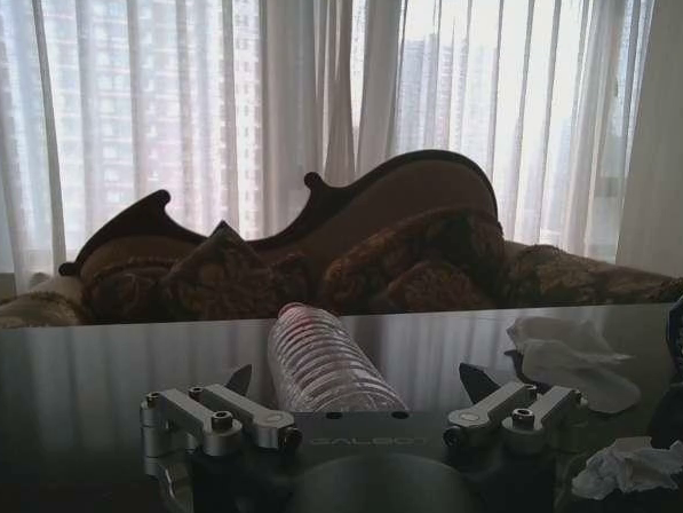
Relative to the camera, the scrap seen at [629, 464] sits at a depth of 9 inches.
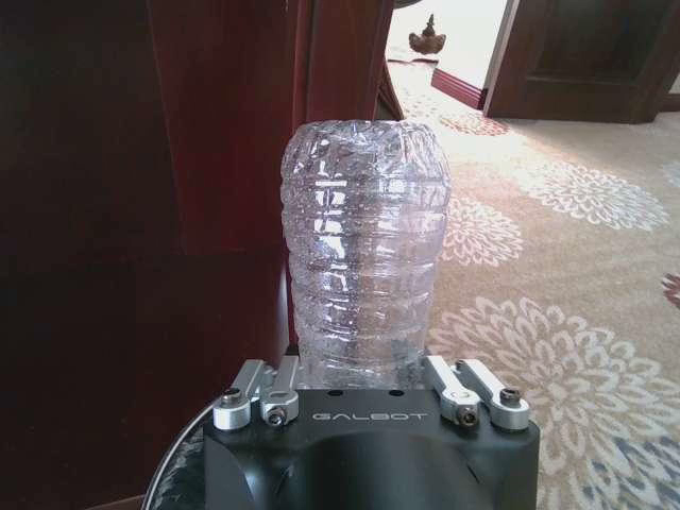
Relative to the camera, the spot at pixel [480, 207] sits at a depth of 45 inches.
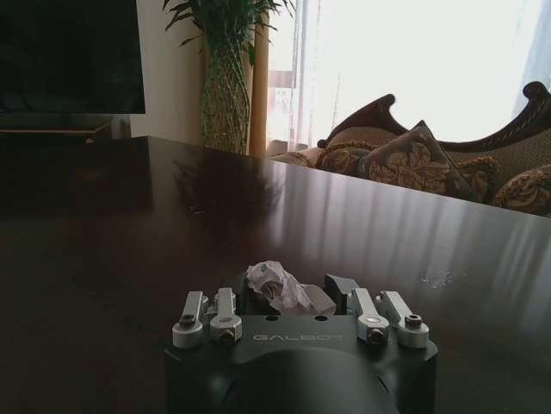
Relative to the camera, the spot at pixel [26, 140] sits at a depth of 77 inches.
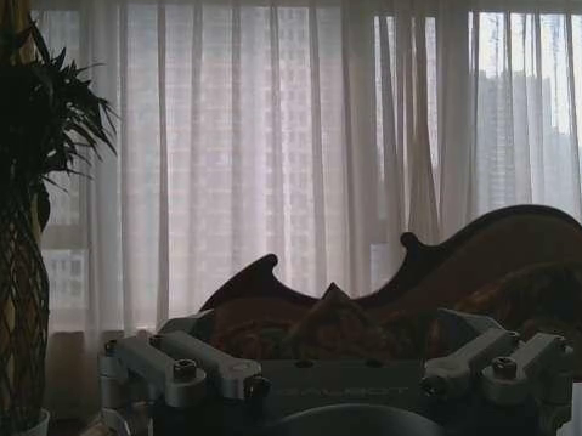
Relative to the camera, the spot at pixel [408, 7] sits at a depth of 99 inches.
